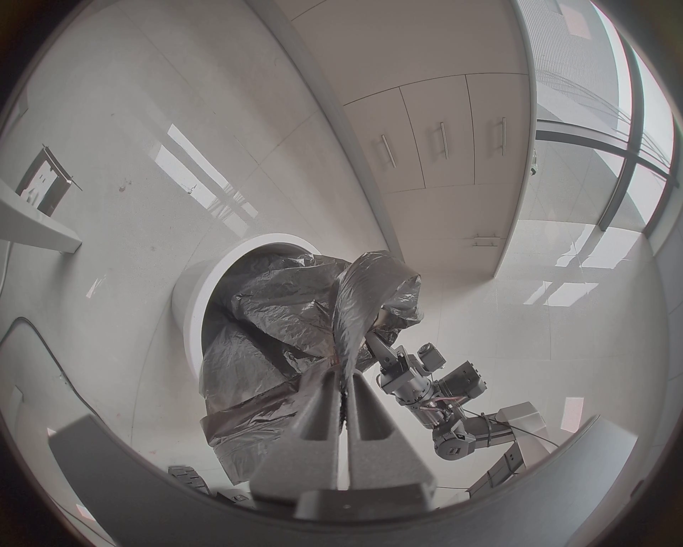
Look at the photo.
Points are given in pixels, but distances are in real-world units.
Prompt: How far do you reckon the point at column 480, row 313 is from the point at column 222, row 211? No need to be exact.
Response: 146 centimetres

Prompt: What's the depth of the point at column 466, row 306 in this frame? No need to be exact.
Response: 113 centimetres

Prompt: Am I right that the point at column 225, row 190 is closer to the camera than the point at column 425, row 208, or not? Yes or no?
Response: Yes

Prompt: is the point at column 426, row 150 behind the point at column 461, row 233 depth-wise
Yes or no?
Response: No

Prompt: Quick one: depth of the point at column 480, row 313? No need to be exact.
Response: 106 centimetres

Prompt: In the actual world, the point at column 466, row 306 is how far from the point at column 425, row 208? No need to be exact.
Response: 76 centimetres

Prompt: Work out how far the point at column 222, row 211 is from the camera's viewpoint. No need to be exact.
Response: 36 centimetres

